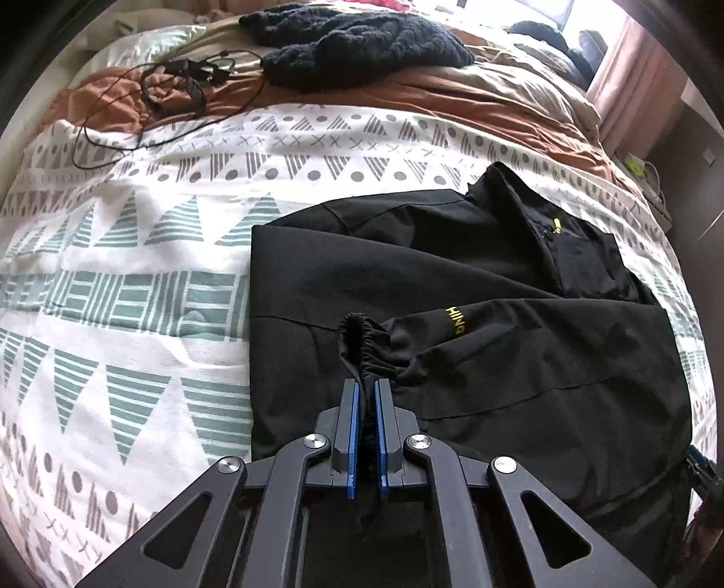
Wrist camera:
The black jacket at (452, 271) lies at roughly 0.189 m from the camera.
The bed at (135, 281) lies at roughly 0.179 m from the camera.
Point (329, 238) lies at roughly 0.187 m from the camera.
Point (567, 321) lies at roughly 0.189 m from the camera.
